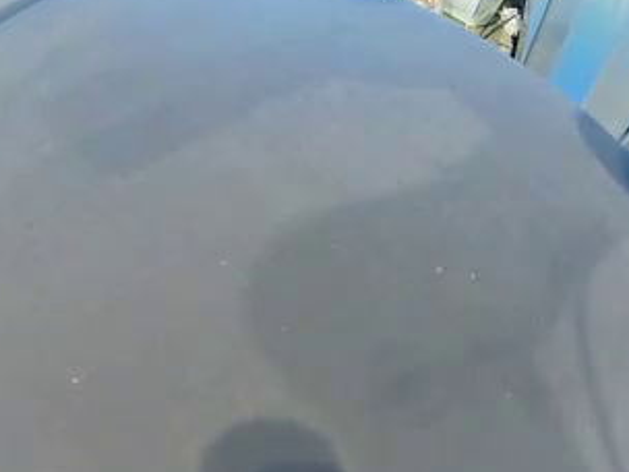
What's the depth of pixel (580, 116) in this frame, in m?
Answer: 0.379 m
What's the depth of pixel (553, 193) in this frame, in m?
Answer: 0.308 m
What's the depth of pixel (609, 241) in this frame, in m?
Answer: 0.287 m
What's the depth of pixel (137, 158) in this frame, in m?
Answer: 0.306 m
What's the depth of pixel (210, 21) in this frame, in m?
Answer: 0.435 m
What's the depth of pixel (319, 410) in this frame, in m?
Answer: 0.206 m
